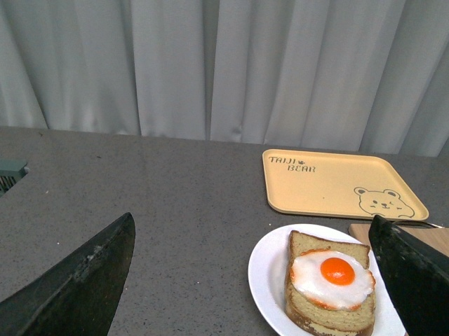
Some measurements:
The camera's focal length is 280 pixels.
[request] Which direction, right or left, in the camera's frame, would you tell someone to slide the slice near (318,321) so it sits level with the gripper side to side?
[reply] Left
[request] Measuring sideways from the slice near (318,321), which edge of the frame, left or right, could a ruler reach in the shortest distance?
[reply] Right
